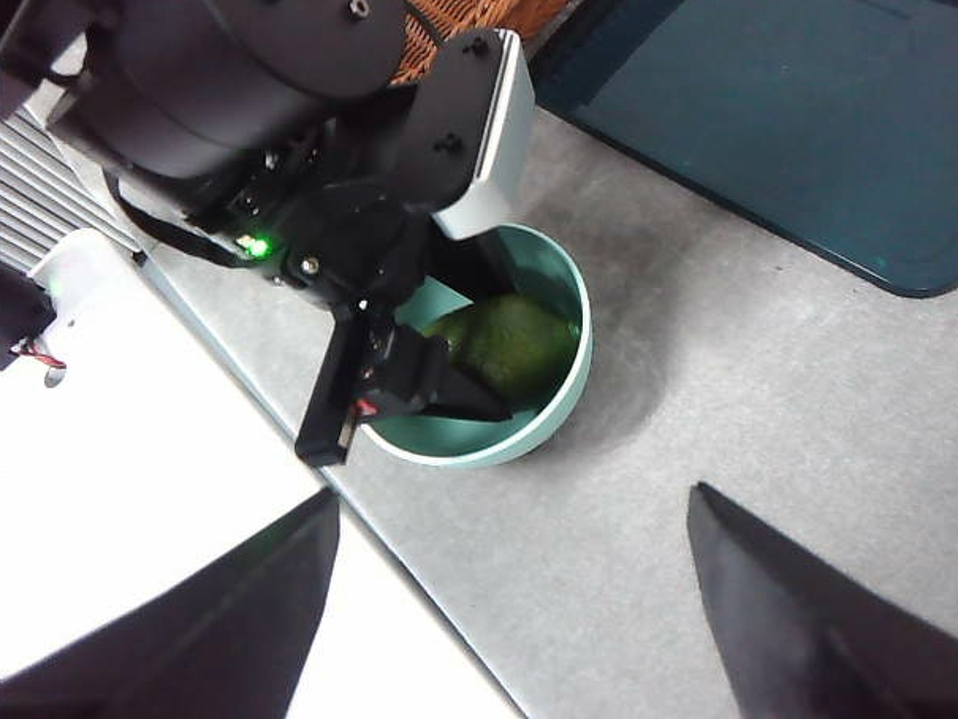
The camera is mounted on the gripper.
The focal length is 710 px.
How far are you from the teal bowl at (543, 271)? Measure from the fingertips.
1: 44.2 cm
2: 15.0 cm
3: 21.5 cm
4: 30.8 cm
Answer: 3
